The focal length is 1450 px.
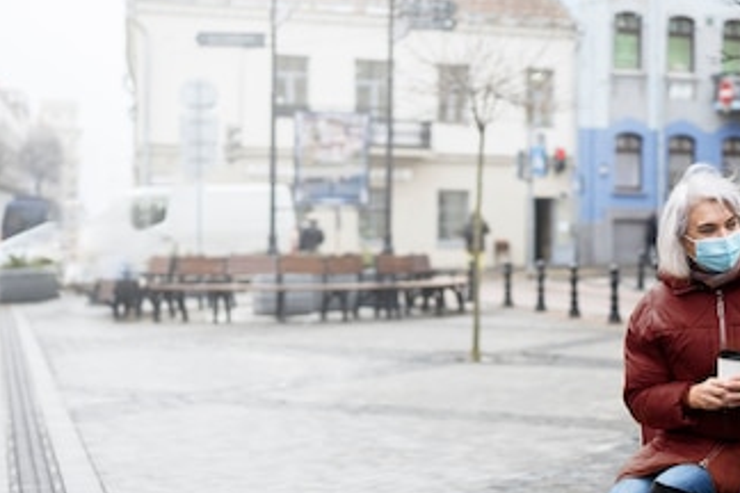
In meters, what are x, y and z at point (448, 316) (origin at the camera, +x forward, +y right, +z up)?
(24.64, 1.34, -1.18)

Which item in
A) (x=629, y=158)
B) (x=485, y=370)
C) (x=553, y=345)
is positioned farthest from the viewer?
(x=629, y=158)

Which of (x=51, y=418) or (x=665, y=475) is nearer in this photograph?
(x=665, y=475)

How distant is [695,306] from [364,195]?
28097 millimetres

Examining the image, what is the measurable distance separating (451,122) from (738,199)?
42.6 metres

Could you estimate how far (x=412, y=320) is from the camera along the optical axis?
23.5 meters

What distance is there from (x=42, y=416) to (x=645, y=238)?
116ft

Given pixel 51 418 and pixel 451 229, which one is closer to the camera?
pixel 51 418

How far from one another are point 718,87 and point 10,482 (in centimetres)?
4020

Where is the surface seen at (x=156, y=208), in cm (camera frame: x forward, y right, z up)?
(3134, -452, 79)

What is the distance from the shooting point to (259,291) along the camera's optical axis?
2321cm

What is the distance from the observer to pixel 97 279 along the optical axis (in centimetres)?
2873

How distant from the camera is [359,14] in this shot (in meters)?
46.7

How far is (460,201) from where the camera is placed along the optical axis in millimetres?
47147

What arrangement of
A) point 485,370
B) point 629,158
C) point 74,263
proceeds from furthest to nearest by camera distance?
point 629,158, point 74,263, point 485,370

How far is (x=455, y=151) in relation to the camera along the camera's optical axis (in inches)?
1840

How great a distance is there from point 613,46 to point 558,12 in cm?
230

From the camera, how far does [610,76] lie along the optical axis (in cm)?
4609

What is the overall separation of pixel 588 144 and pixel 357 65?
25.7 ft

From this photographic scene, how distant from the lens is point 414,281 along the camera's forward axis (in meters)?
25.3

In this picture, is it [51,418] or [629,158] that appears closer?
[51,418]

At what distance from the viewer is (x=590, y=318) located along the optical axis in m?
23.2

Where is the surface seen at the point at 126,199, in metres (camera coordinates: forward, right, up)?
(31.43, -5.15, 0.98)
